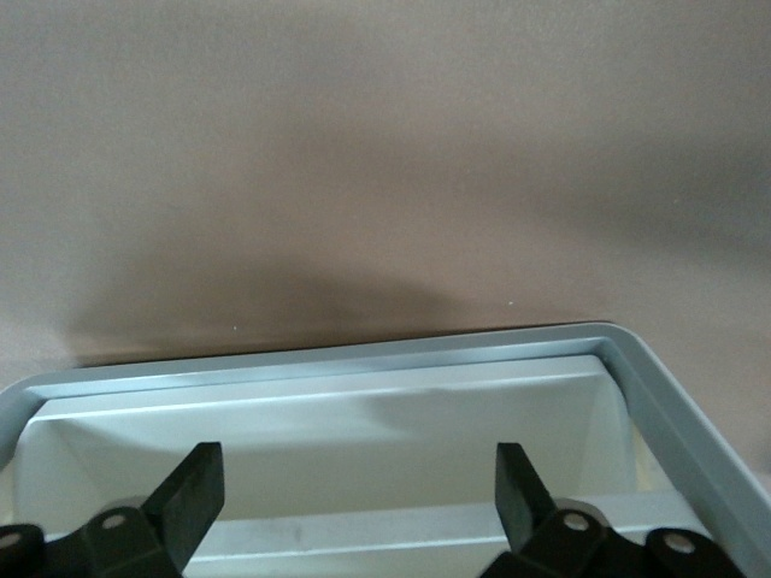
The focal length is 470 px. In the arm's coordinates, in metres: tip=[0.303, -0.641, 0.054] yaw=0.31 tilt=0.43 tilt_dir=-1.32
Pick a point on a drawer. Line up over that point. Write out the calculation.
Drawer: pixel (362, 359)
Going straight down, the gripper lands at: (359, 470)
Gap right in the picture ≈ -0.002 m
Gap up in the picture ≈ 0.012 m
Picture right, in the arm's axes = (cos(yaw), sin(yaw)) = (cos(0.31), sin(0.31)) = (0.952, 0.305)
Picture up, in the arm's axes = (-sin(yaw), cos(yaw)) = (-0.305, 0.952)
Move = gap right × picture right + gap up × picture up = -0.002 × (0.952, 0.305) + 0.012 × (-0.305, 0.952) = (-0.006, 0.011) m
Target = tip + move = (0.303, -0.641) + (-0.006, 0.011) = (0.297, -0.630) m
Length of the move = √((-0.006)² + 0.011²) = 0.013 m
Lined up to begin with (within 0.02 m)? 0.013 < 0.02, so yes
